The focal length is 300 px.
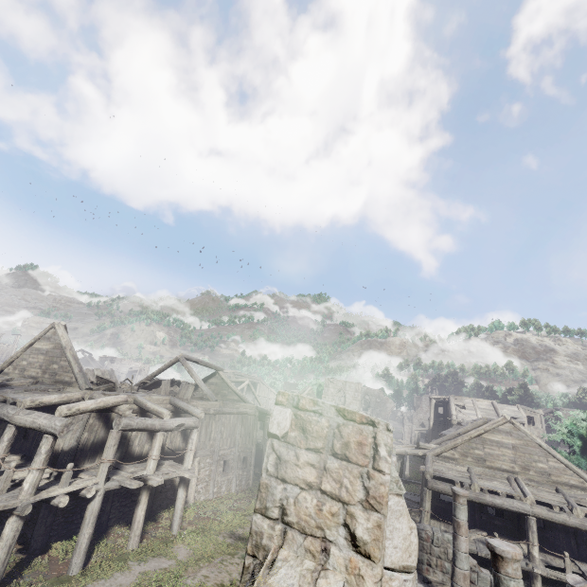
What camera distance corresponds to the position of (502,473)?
55.4 feet

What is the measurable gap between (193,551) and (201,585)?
2.31 meters

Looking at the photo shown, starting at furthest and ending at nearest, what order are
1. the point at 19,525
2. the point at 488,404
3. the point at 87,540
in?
the point at 488,404, the point at 87,540, the point at 19,525

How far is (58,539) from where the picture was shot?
11.7 metres

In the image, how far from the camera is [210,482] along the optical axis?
19.5m

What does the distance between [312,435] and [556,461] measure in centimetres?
2086

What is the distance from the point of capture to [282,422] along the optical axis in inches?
131

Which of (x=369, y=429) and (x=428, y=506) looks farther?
(x=428, y=506)

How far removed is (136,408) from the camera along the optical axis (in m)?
15.1

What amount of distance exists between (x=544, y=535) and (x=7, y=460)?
83.2 ft

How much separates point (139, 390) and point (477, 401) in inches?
1476

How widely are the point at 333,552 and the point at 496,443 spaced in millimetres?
20032

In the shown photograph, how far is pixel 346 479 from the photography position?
294 cm

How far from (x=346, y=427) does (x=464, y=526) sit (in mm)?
12547

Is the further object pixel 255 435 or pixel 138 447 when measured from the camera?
pixel 255 435

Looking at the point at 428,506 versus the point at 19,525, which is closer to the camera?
the point at 19,525

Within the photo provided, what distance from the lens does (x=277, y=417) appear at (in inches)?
132

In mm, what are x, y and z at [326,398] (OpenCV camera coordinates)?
(5401, 17592, 49815)

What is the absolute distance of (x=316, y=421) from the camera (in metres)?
3.23

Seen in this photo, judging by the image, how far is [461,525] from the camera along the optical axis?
446 inches

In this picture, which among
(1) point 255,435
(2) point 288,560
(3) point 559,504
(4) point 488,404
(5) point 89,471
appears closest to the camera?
(2) point 288,560

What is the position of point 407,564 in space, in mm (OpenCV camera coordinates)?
(1090, 2609, 2864)

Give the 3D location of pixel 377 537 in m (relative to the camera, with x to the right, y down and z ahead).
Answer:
(0.75, 2.21, 2.70)
